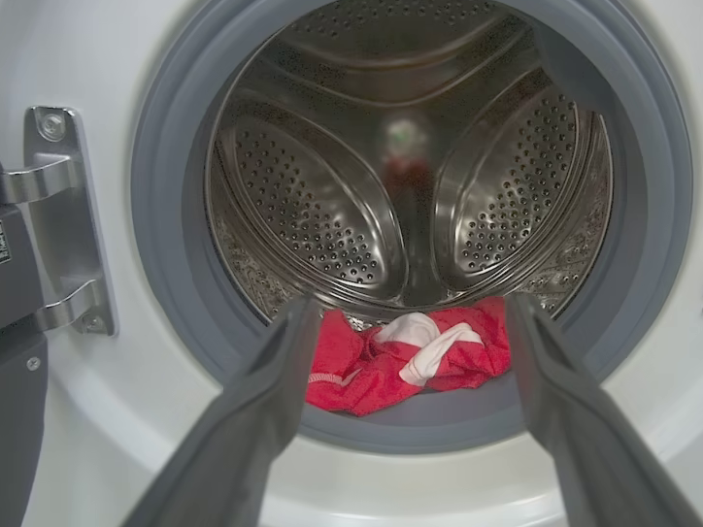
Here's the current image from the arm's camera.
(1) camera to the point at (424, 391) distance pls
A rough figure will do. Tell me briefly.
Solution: The point at (424, 391) sits about 40 cm away.
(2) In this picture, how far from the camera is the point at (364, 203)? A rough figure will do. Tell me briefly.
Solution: It's about 65 cm away.
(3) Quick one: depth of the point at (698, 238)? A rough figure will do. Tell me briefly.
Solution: It's 27 cm away.
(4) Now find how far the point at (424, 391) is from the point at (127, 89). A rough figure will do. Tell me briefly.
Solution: They're about 30 cm apart.
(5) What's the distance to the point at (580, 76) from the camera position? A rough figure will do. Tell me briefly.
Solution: 26 cm from the camera.
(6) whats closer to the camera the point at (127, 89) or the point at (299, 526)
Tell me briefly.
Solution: The point at (127, 89) is closer.
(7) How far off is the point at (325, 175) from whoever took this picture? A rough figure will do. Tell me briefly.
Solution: 65 cm.
